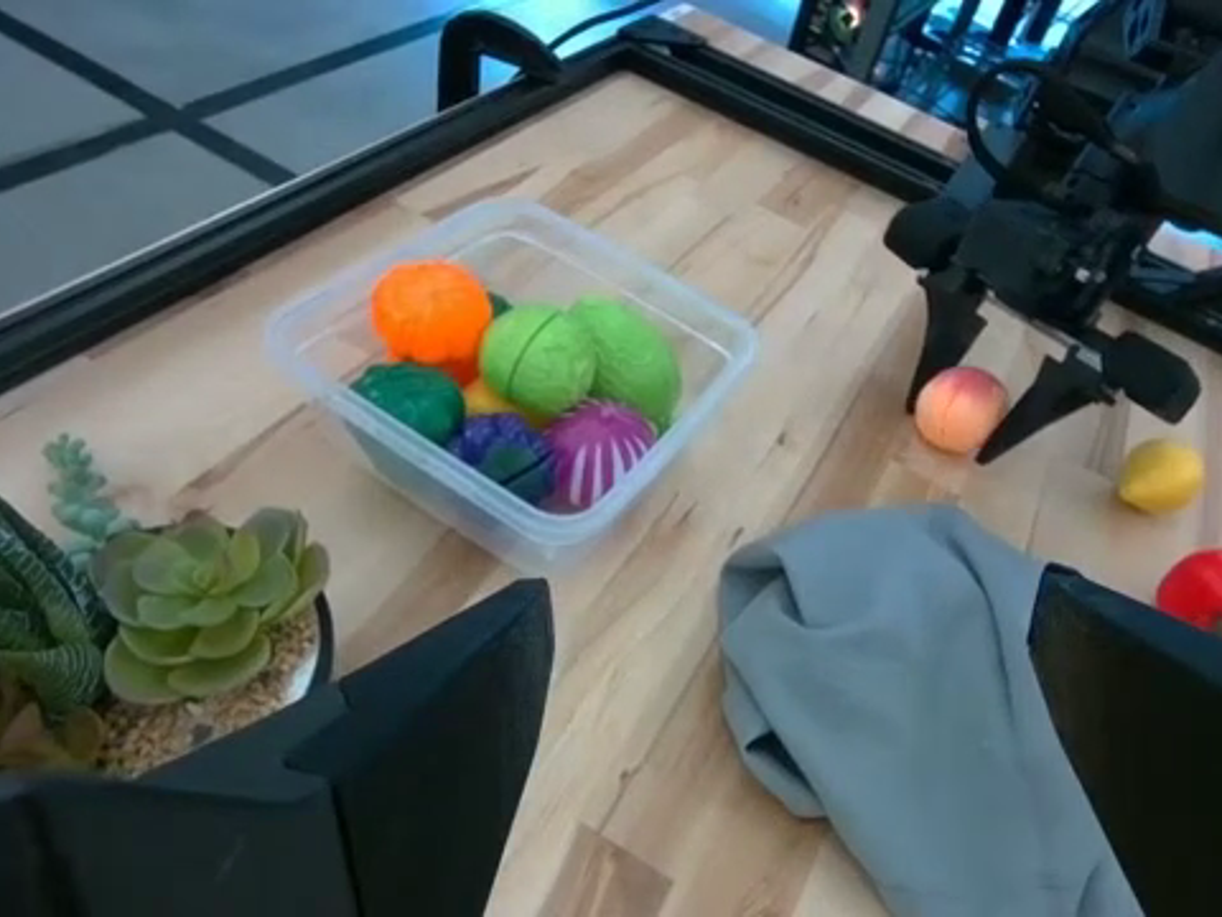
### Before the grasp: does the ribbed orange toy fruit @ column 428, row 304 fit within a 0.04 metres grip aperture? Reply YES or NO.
NO

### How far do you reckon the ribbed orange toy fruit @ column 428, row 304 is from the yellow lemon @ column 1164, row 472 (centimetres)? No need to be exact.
approx 41 centimetres

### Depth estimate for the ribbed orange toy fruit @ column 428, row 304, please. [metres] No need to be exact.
0.36 metres, roughly.

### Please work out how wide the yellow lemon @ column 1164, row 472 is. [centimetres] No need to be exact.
Probably around 4 centimetres.

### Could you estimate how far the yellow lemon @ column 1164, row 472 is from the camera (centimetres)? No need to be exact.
Maybe 47 centimetres.

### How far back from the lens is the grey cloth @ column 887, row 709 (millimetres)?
It's 320 millimetres away.

